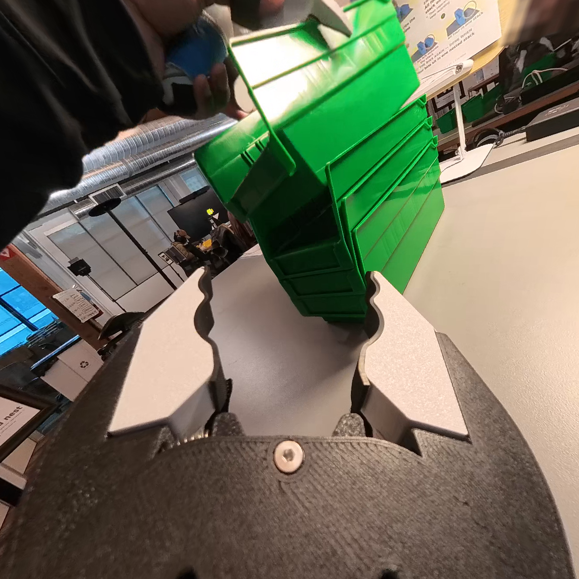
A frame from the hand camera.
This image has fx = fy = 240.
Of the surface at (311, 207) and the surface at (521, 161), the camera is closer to the surface at (311, 207).
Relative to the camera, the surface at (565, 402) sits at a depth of 0.124 meters.
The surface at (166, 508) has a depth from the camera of 0.043 meters.
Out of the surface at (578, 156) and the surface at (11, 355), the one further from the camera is the surface at (11, 355).
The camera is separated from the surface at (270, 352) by 0.305 meters.
